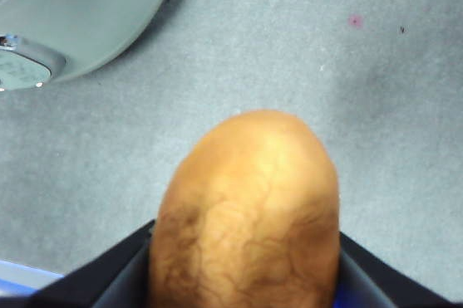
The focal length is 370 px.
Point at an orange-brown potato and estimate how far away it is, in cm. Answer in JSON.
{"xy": [245, 249], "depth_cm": 8.5}
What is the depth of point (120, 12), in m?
0.27
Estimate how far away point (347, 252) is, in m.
0.11
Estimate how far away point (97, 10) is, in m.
0.25
